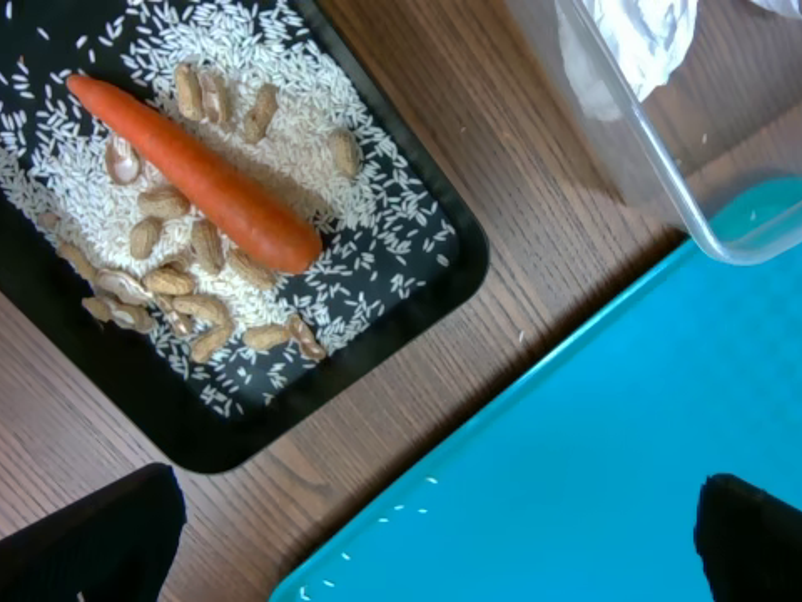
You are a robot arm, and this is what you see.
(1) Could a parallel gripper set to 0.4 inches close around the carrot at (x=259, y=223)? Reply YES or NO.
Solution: NO
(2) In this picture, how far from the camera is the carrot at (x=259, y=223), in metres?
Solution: 0.247 metres
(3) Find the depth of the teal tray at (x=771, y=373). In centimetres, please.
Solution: 31.0 centimetres
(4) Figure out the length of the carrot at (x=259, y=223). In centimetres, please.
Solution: 13.1 centimetres
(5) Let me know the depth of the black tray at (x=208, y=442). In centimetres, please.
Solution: 28.4 centimetres
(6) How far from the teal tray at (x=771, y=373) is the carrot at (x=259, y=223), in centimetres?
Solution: 29.0 centimetres
